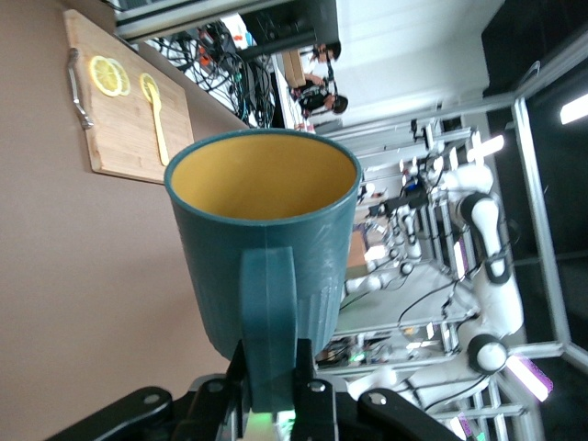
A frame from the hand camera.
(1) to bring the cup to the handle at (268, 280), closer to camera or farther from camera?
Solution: closer
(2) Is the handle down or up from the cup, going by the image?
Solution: down
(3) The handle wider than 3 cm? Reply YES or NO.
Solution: NO
